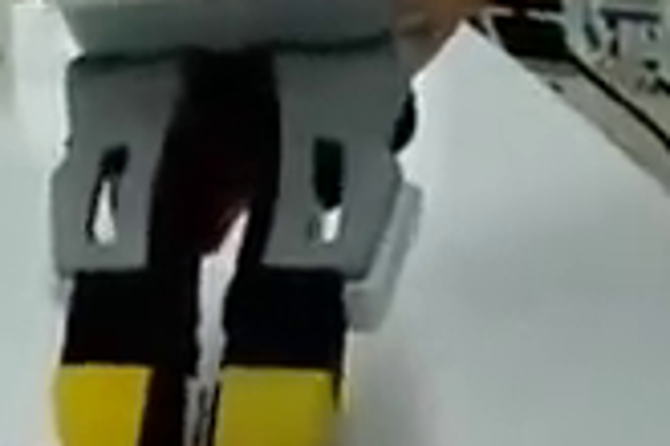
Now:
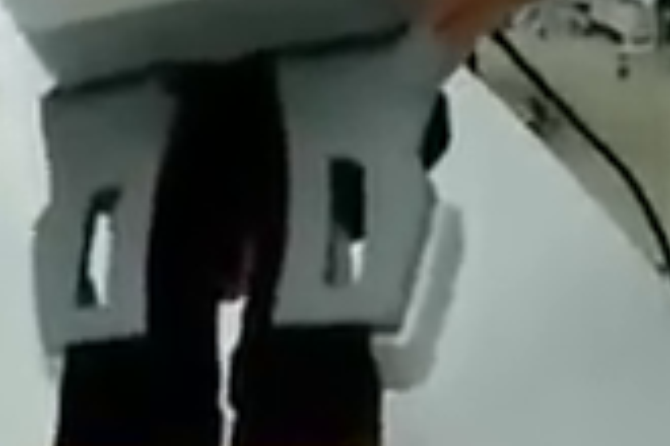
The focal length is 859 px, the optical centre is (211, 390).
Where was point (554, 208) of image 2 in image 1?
[603, 179]
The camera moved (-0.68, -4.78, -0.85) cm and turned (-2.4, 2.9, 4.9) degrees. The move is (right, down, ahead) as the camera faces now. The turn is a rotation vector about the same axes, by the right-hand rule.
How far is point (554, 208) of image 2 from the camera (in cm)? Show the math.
Same point in image 1: (603, 179)
Lens distortion: too large to triangulate
Depth ≈ 41.7 cm
